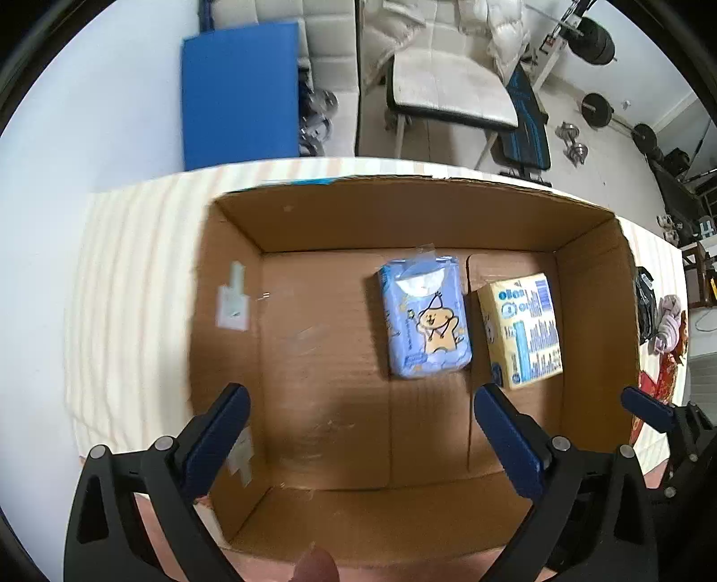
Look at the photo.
1. Is the pale striped table at pixel <130, 278> less than 40 centimetres from the camera? Return a boolean.
true
2. For this image, determine the depth of the open cardboard box at pixel <314, 215>. Roughly is fine. Use a full sentence.
The open cardboard box at pixel <314, 215> lies at roughly 18 centimetres from the camera.
3. Any idea how far the open cardboard box at pixel <314, 215> is from the pale striped table at pixel <130, 278>? Roughly is fine. Use a full sentence.
A string stretched from the open cardboard box at pixel <314, 215> to the pale striped table at pixel <130, 278> would measure 27 centimetres.
4. Judge whether the yellow tissue pack at pixel <522, 329> lies more than 40 centimetres away from the camera. Return a boolean.
false
5. The cartoon bear at pixel <426, 320> — depth? Roughly is fine. Use a full sentence.
The distance from the camera to the cartoon bear at pixel <426, 320> is 22 centimetres.
6. Which lies at the greater depth: point <128, 273> or point <207, 165>? Use a full sentence.
Between point <128, 273> and point <207, 165>, the object deeper in the scene is point <207, 165>.
7. How far does point <218, 368> lie from the point of view of this shot? Roughly is fine. Use a full sentence.
From where the picture was taken, point <218, 368> is about 17 centimetres away.
8. Is point <464, 149> in excess of 78 centimetres from the lens? Return a boolean.
true
